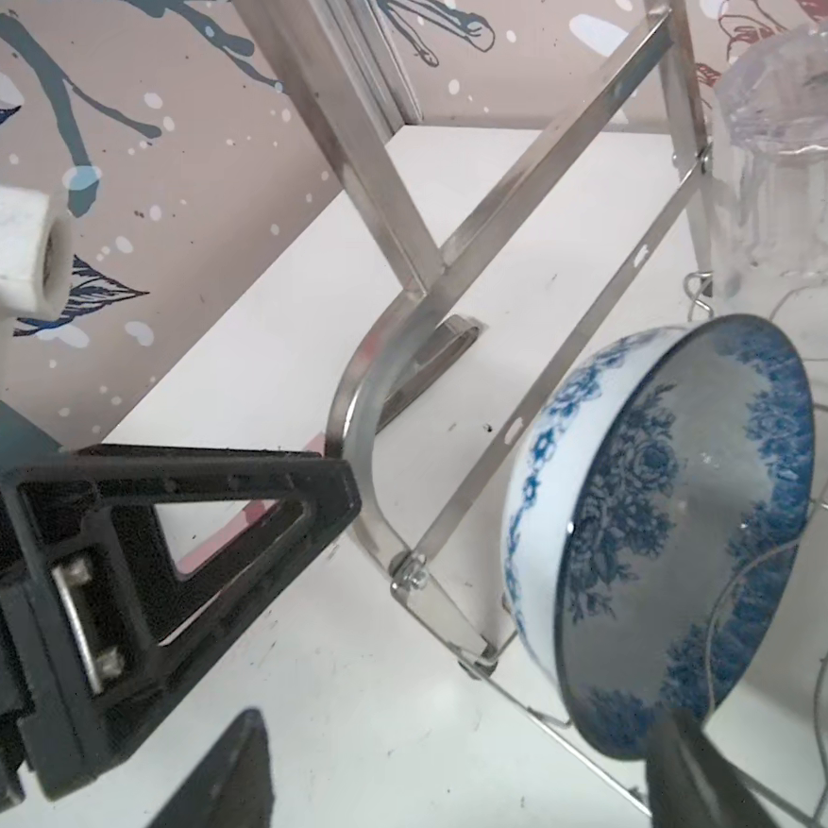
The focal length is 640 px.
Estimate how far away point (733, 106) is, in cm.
22.1
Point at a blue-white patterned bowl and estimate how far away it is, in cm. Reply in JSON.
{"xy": [664, 464], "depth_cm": 21.0}
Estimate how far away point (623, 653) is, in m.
0.20
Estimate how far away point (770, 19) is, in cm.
41.6
